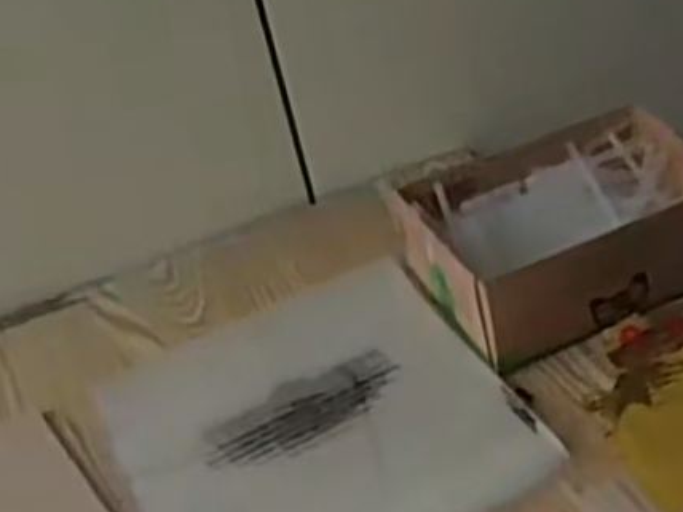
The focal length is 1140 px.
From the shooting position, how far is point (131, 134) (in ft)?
2.635

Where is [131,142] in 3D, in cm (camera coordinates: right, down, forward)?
(-13.6, -7.4, 80.6)

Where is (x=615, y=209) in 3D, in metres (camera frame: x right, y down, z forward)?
(0.174, -0.029, 0.707)

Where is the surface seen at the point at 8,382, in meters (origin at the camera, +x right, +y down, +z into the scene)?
(-0.208, 0.083, 0.770)

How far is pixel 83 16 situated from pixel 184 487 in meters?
0.307

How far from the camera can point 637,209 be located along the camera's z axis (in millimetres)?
700

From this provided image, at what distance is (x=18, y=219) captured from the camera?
0.817m

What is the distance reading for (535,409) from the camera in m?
0.646

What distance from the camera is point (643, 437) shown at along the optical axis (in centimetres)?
61.4

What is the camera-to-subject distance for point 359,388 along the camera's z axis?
68.9 cm

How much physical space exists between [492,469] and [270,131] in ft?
1.091

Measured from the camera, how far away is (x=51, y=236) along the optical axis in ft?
2.705

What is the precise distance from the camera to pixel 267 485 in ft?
2.101

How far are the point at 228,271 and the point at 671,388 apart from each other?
330 mm

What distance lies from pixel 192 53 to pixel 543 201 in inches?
9.86

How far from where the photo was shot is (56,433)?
2.337 ft
